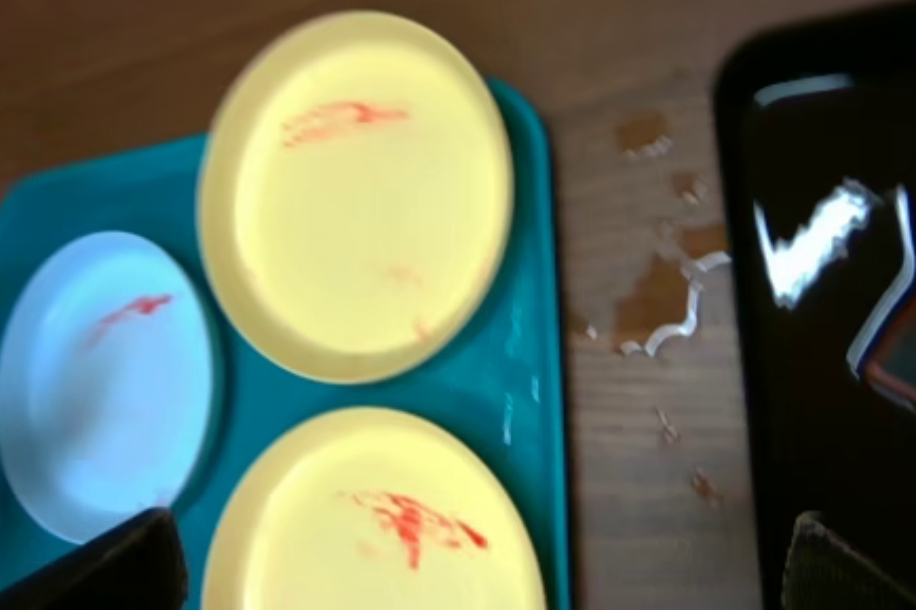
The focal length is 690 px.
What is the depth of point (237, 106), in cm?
37.2
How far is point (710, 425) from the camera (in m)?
0.292
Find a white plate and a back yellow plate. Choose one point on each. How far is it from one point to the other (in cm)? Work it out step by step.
White plate: at (104, 372), depth ≈ 43.3 cm
Back yellow plate: at (353, 197), depth ≈ 36.6 cm
Offset in the image plane ≈ 19.9 cm
Depth offset = 43.3 - 36.6 = 6.7 cm
Straight-line distance = sqrt(offset in the image plane^2 + depth offset^2) = sqrt(19.9^2 + 6.7^2) = 21.0 cm
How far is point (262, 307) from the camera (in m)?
0.375
